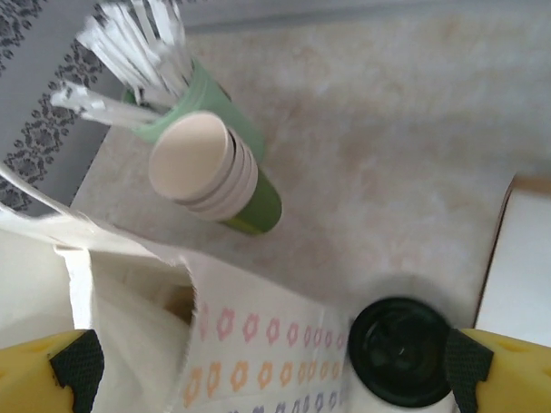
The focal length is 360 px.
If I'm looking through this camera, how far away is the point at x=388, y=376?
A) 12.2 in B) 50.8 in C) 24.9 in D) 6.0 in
A)

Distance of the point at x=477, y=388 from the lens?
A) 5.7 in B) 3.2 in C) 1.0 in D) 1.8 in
B)

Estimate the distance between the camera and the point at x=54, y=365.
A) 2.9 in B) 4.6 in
A)

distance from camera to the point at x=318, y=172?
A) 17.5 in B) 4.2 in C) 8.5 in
A)

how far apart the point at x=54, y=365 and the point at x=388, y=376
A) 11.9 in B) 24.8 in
A)

